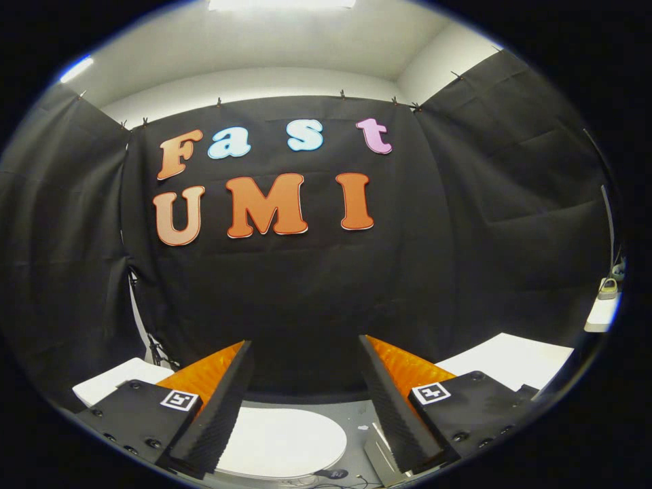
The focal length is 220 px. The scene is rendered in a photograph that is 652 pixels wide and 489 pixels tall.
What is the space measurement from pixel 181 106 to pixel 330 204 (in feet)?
5.258

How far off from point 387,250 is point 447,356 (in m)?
0.967

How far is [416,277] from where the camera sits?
119.4 cm

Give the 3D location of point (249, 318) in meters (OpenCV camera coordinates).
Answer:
(-0.409, 0.459, 1.095)

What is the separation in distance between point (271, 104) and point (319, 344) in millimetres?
1832

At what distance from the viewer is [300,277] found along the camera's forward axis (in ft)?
3.722

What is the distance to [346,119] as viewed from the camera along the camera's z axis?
1284 mm

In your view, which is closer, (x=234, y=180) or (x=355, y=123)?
(x=234, y=180)

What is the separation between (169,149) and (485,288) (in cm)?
226.7

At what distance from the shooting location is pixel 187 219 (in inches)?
42.97

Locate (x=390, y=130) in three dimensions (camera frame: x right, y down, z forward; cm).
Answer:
(46.2, -89.9, 130.6)

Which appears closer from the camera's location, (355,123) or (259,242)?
(259,242)

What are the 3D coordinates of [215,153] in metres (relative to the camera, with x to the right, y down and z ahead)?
(-0.665, -0.664, 1.151)

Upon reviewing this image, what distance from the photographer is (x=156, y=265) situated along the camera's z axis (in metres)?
1.089

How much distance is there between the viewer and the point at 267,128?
3.971 ft

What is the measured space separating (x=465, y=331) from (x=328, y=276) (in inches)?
40.07

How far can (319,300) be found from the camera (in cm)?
113.9

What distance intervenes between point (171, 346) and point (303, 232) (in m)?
1.297

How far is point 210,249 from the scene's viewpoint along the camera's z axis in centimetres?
109.3

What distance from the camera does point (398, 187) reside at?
1.251 m
